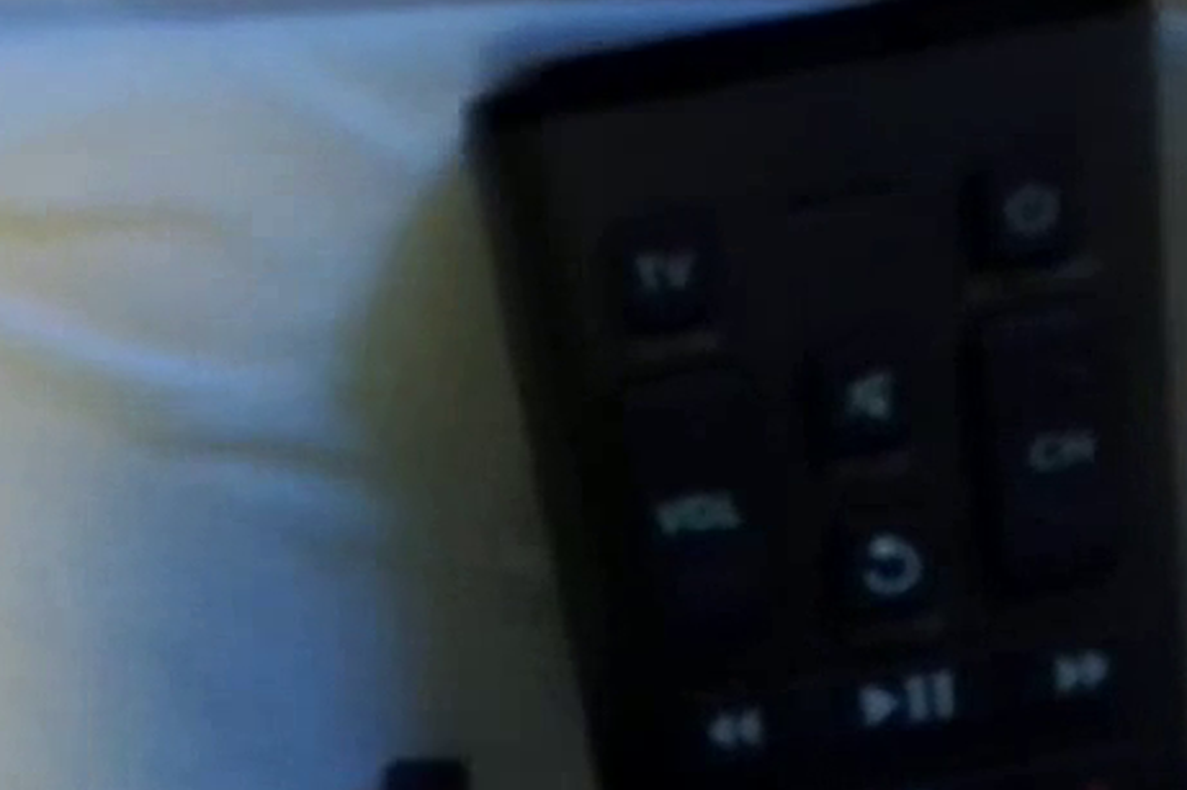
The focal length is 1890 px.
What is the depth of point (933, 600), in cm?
13.6
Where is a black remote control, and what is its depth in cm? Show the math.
Position in the image: (820, 209)
Opposite edges: (575, 653), (1179, 622)
Size in pixels = √((1179 − 575)² + (653 − 622)²) = 605 px
Real size ≈ 4.4 cm
Depth = focal length × real size / size in pixels = 1890 × 4.4 / 605 = 13.7 cm
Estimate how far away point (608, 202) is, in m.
0.130
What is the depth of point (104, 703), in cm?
16.5
